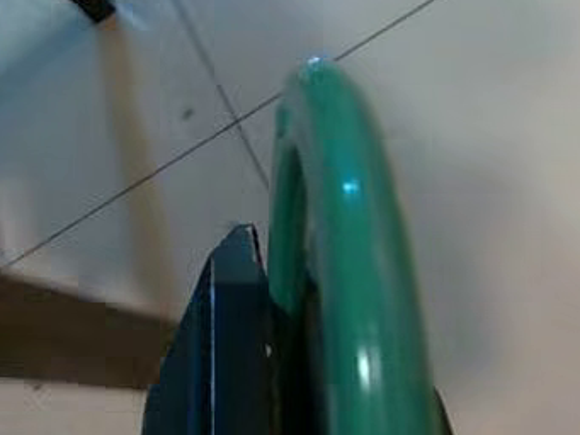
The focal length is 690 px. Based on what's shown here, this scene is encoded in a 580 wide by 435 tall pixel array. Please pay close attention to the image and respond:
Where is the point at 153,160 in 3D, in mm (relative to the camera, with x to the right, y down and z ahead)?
(-175, -74, 880)

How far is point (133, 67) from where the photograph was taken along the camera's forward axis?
0.934 m

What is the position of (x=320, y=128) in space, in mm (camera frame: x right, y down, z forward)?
(3, -9, 70)

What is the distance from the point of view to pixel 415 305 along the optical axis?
0.063 meters

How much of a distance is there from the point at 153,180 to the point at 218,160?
9.3cm

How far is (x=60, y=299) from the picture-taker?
0.413 metres

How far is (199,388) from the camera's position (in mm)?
72

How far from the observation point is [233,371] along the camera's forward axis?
0.072 m

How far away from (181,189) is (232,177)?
70 mm

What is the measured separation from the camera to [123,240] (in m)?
0.861

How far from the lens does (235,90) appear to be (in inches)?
33.85

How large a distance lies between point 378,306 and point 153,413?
31mm

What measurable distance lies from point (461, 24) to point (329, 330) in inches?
30.42

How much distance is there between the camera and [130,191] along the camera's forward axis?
0.880 meters

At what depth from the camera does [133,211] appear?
0.869 meters

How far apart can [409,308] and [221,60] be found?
851mm

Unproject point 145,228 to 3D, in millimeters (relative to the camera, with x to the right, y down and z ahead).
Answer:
(-180, 13, 856)
